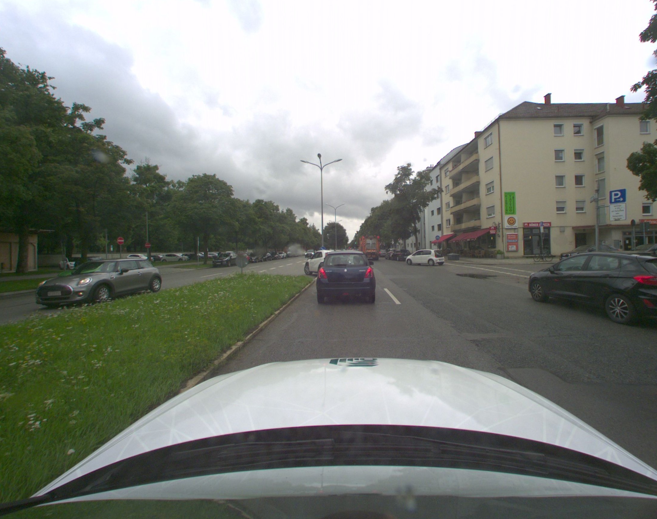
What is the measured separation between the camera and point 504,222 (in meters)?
29.4

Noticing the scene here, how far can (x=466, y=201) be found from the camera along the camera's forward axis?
38681 millimetres

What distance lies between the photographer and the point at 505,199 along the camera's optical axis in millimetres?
29243

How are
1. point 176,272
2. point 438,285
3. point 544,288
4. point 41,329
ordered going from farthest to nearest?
point 176,272 > point 438,285 > point 544,288 > point 41,329

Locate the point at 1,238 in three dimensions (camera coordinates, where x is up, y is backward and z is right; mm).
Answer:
(1879, -26840, -27546)

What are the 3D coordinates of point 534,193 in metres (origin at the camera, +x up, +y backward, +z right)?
(6.89, -29.04, 21.84)

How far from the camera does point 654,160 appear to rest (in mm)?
13516

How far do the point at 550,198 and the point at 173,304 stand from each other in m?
35.5

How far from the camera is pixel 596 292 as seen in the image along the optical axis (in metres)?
5.96

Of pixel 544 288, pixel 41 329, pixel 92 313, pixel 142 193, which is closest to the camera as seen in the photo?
pixel 41 329

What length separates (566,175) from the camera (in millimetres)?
28884

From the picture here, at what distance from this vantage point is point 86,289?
31.5ft

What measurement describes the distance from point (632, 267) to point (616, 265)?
35 centimetres

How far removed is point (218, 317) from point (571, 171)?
37.6 metres

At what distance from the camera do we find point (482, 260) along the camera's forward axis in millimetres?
28473

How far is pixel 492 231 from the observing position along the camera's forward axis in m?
30.3

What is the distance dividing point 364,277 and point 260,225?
46.3 metres

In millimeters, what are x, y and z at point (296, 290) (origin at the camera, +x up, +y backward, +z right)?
(-993, -9895, -1048)

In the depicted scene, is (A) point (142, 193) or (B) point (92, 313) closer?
(B) point (92, 313)

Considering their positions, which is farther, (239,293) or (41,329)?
(239,293)

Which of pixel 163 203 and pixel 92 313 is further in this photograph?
pixel 163 203

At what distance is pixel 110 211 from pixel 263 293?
18.4 meters

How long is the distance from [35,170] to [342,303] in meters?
19.0
